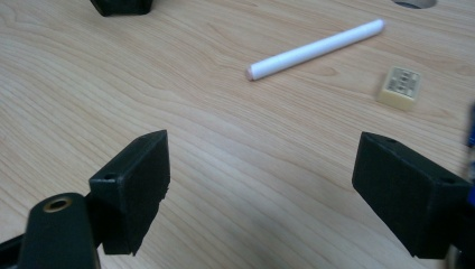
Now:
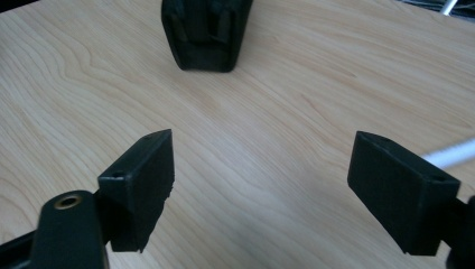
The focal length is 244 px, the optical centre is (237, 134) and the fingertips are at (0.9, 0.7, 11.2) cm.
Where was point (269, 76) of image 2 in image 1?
[181, 13]
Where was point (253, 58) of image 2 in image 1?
[167, 1]
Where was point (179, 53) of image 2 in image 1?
[99, 2]
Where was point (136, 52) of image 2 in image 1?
[60, 6]
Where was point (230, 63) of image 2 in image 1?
[143, 3]
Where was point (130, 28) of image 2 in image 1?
out of view
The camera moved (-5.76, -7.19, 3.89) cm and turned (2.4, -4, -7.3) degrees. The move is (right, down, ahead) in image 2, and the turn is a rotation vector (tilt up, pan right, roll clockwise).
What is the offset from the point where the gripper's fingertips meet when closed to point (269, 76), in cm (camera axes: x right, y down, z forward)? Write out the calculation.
Same point in image 1: (181, 13)
Lens distortion: small
Without the rotation = (181, 13) rotated by (-2.4, 4, 7.3) degrees = (214, 22)
Disparity in x = 214 - 269 = -55 px
Pixels from centre = 214 - 237 = -23 px
Depth = (focal length * move right - pixels from centre * move ahead) / disparity = (244 * (-5.76) - (-23) * 3.89) / (-55) = (-1405.44 - (-89.47)) / (-55) = -1315.97 / (-55) = 23.9 cm
Right of the camera = (x - centre x) * depth / focal length = (269 - 237) * 23.9 / 244 = 3.1 cm
Down from the camera = (y - centre y) * depth / focal length = (76 - 134) * 23.9 / 244 = -5.7 cm
From the fingertips = (right, down, depth) - fingertips = (3.1, -5.7, 23.9) - (0.9, 0.7, 11.2) = (2.2, -6.4, 12.7) cm
Would closing now pinch that exact spot? no
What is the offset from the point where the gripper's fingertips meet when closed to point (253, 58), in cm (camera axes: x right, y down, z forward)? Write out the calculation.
Same point in image 1: (167, 1)
Lens distortion: small
Without the rotation = (167, 1) rotated by (-2.4, 4, 7.3) degrees = (202, 9)
Disparity in x = 202 - 253 = -51 px
Pixels from centre = 202 - 237 = -35 px
Depth = (focal length * move right - pixels from centre * move ahead) / disparity = (244 * (-5.76) - (-35) * 3.89) / (-51) = (-1405.44 - (-136.15)) / (-51) = -1269.29 / (-51) = 24.9 cm
Right of the camera = (x - centre x) * depth / focal length = (253 - 237) * 24.9 / 244 = 1.6 cm
Down from the camera = (y - centre y) * depth / focal length = (58 - 134) * 24.9 / 244 = -7.8 cm
From the fingertips = (right, down, depth) - fingertips = (1.6, -7.8, 24.9) - (0.9, 0.7, 11.2) = (0.7, -8.5, 13.7) cm
Would closing now pinch that exact spot? no
